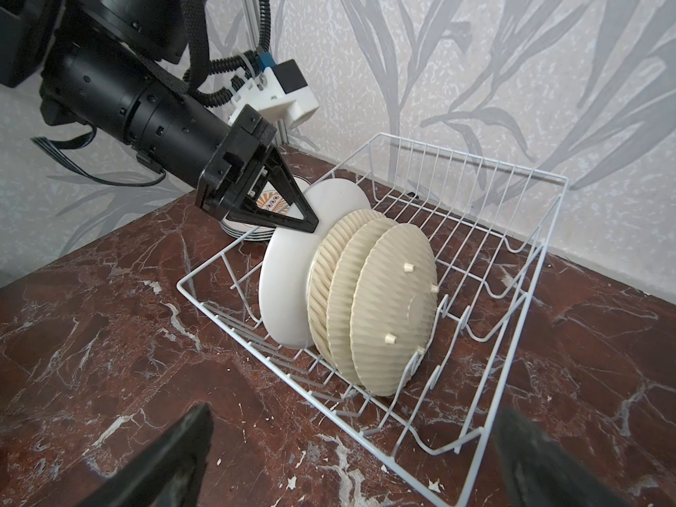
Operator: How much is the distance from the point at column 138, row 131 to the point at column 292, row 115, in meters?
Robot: Roughly 0.124m.
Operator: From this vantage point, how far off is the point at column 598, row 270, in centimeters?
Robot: 45.0cm.
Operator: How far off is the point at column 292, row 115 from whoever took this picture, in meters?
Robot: 0.272m.
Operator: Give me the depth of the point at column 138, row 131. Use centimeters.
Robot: It's about 20.8cm away.
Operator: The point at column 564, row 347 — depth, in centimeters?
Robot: Depth: 35.9cm.
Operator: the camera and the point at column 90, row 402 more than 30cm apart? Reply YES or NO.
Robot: YES
